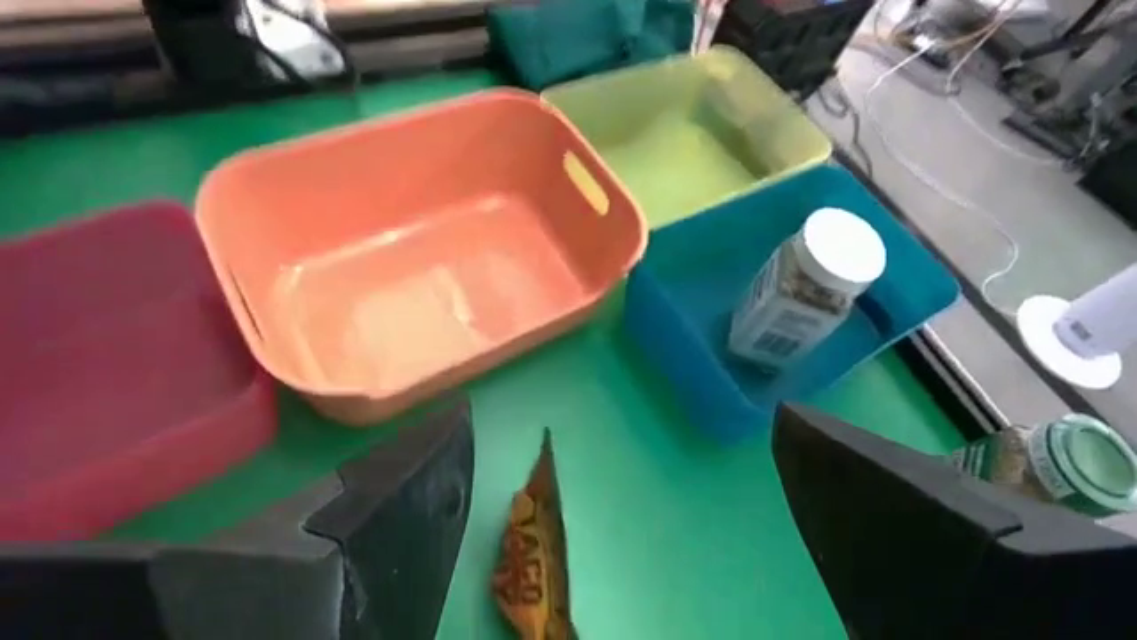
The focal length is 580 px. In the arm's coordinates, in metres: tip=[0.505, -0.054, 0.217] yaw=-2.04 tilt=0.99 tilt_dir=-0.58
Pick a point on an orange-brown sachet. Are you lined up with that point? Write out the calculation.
Orange-brown sachet: pixel (530, 555)
Spot straight below the gripper: (557, 553)
Offset right in the picture ≈ -0.006 m
Offset up in the picture ≈ 0.007 m
Picture right, in the arm's axes = (cos(yaw), sin(yaw)) = (cos(-2.04), sin(-2.04)) = (-0.452, -0.892)
Picture up, in the arm's axes = (-sin(yaw), cos(yaw)) = (0.892, -0.452)
Move = offset right · picture right + offset up · picture up = -0.006 · (-0.452, -0.892) + 0.007 · (0.892, -0.452) = (0.009, 0.002) m
Target = tip + move = (0.505, -0.054) + (0.009, 0.002) = (0.514, -0.052) m
Distance to move = √(0.009² + 0.002²) = 0.009 m
Lined up (within 0.02 m)? 0.009 < 0.02, so yes
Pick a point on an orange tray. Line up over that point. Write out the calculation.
Orange tray: pixel (413, 267)
Spot straight below the gripper: (557, 553)
Offset right in the picture ≈ -0.082 m
Offset up in the picture ≈ 0.191 m
Picture right, in the arm's axes = (cos(yaw), sin(yaw)) = (cos(-2.04), sin(-2.04)) = (-0.452, -0.892)
Picture up, in the arm's axes = (-sin(yaw), cos(yaw)) = (0.892, -0.452)
Move = offset right · picture right + offset up · picture up = -0.082 · (-0.452, -0.892) + 0.191 · (0.892, -0.452) = (0.207, -0.013) m
Target = tip + move = (0.505, -0.054) + (0.207, -0.013) = (0.712, -0.067) m
Distance to move = √(0.207² + (-0.013)²) = 0.207 m
Lined up before the move (within 0.02 m)? 0.207 ≥ 0.02, so no
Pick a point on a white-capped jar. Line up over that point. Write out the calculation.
White-capped jar: pixel (809, 290)
Spot straight below the gripper: (557, 553)
Offset right in the picture ≈ 0.130 m
Offset up in the picture ≈ 0.138 m
Picture right, in the arm's axes = (cos(yaw), sin(yaw)) = (cos(-2.04), sin(-2.04)) = (-0.452, -0.892)
Picture up, in the arm's axes = (-sin(yaw), cos(yaw)) = (0.892, -0.452)
Move = offset right · picture right + offset up · picture up = 0.130 · (-0.452, -0.892) + 0.138 · (0.892, -0.452) = (0.064, -0.178) m
Target = tip + move = (0.505, -0.054) + (0.064, -0.178) = (0.569, -0.232) m
Distance to move = √(0.064² + (-0.178)²) = 0.189 m
Lined up before the move (within 0.02 m)? 0.189 ≥ 0.02, so no
